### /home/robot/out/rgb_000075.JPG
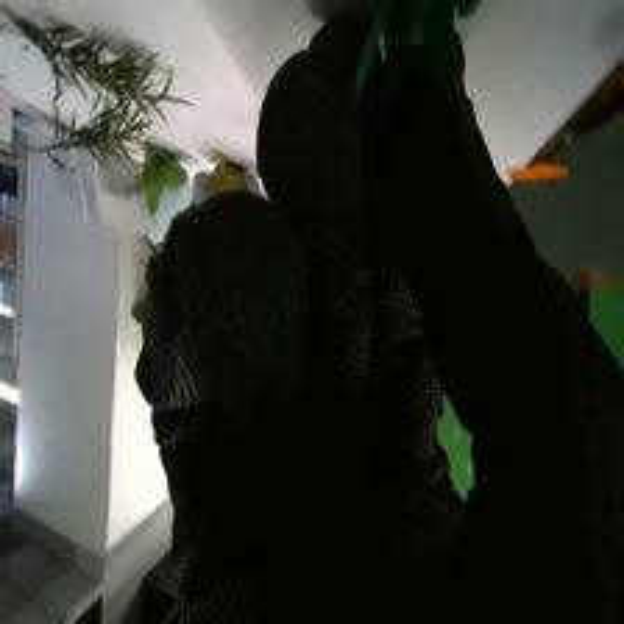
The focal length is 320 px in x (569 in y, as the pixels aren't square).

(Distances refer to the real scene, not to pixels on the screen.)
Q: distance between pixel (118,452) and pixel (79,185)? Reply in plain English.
The vector from pixel (118,452) to pixel (79,185) has a length of 1.36 meters.
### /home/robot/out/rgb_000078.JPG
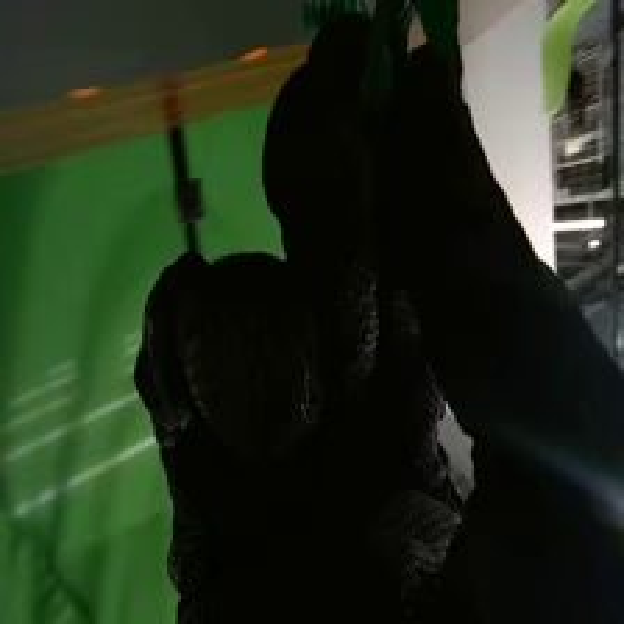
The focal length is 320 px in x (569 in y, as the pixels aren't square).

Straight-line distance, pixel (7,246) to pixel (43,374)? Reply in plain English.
Measured in 3D, the distance from pixel (7,246) to pixel (43,374) is 0.26 meters.
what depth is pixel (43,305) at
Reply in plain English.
Pixel (43,305) has a depth from the camera of 1.09 meters.
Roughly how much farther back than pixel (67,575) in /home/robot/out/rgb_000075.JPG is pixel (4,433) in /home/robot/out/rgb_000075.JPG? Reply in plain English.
The difference in camera distance, pixel (4,433) in /home/robot/out/rgb_000075.JPG minus pixel (67,575) in /home/robot/out/rgb_000075.JPG, is 0.59 meters.
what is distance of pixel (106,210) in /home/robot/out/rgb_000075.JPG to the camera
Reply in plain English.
The depth at pixel (106,210) in /home/robot/out/rgb_000075.JPG is 2.62 meters.
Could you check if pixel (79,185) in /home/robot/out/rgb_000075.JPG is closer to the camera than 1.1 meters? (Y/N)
N
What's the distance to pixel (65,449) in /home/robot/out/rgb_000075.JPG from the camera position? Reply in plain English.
The depth at pixel (65,449) in /home/robot/out/rgb_000075.JPG is 2.82 meters.
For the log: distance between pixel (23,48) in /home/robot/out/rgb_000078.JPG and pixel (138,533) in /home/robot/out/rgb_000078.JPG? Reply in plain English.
A straight line from pixel (23,48) in /home/robot/out/rgb_000078.JPG to pixel (138,533) in /home/robot/out/rgb_000078.JPG would be 1.29 meters long.
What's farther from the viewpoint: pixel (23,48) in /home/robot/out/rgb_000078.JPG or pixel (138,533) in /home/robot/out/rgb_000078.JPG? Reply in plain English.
Looking at pixel (23,48) in /home/robot/out/rgb_000078.JPG and pixel (138,533) in /home/robot/out/rgb_000078.JPG, the one further back is pixel (138,533) in /home/robot/out/rgb_000078.JPG.
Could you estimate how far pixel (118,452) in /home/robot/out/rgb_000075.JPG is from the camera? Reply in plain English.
Seen from the camera, pixel (118,452) in /home/robot/out/rgb_000075.JPG lies at a depth of 2.84 meters.
